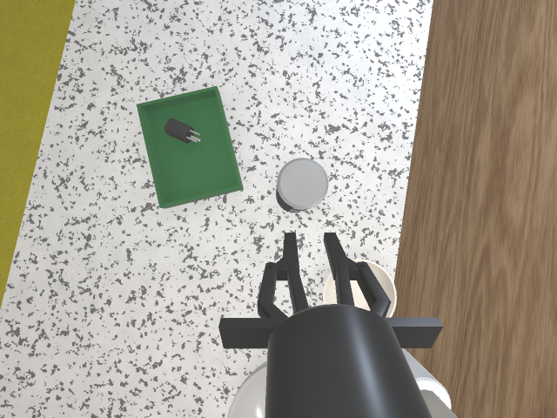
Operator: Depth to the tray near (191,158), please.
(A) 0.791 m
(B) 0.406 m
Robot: (B)
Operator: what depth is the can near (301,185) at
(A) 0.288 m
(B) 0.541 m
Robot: (A)
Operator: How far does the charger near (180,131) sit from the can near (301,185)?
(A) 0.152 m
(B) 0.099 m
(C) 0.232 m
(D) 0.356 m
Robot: (C)
